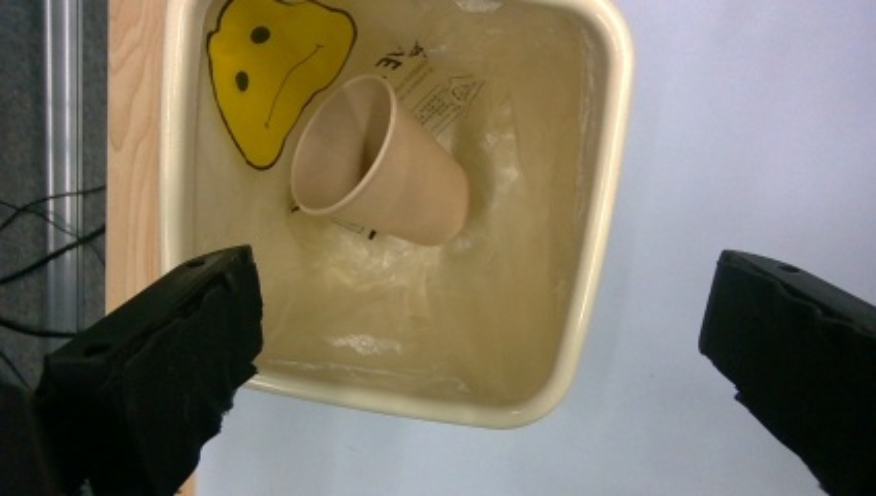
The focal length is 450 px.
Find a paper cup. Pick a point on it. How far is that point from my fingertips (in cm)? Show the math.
Where the fingertips would meet: at (478, 273), depth ~ 11.2 cm
Paper cup: at (381, 166), depth ~ 19.7 cm
Ahead = object depth - fingertip depth = 19.7 - 11.2 = 8.5 cm
Right of the fingertips ~ -3.5 cm
Down from the fingertips ~ -4.2 cm
Total distance = sqrt(ahead**2 + right**2 + down**2) = sqrt(8.5**2 + (-3.5)**2 + (-4.2)**2) = 10.1 cm
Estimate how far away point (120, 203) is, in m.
0.356
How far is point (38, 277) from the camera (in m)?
1.037
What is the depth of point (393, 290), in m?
0.282
